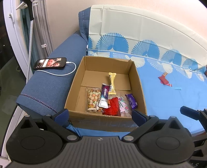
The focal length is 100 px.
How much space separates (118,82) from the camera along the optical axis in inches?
20.46

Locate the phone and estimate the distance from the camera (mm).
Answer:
(50,63), 378 mm

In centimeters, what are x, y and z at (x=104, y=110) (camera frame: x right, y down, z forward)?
(1.6, 9.8, 38.1)

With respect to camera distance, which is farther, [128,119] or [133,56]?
[133,56]

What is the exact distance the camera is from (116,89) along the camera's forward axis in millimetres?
484

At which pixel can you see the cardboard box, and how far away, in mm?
(77, 90), 440 mm

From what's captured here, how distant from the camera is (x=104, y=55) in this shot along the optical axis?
73.5 cm

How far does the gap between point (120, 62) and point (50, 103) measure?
15.84 inches

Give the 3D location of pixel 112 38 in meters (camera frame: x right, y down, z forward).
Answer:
(0.083, -0.372, 0.673)

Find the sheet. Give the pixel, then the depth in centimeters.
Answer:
[162,103], 45.9 centimeters

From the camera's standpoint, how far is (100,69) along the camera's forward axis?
56.0cm

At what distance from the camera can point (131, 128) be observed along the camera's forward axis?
0.336m

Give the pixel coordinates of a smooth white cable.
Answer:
(62, 75)

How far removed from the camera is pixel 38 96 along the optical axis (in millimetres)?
279

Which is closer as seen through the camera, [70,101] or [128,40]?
[70,101]

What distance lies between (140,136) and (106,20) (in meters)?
0.752

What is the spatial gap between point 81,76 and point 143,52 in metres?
0.564

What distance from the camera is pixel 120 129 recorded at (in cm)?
34.4

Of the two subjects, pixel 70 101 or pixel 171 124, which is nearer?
pixel 171 124

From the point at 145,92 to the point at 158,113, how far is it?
0.485 ft

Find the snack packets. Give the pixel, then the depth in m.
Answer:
(111, 99), 0.417 m

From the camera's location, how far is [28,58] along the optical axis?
31.54 inches
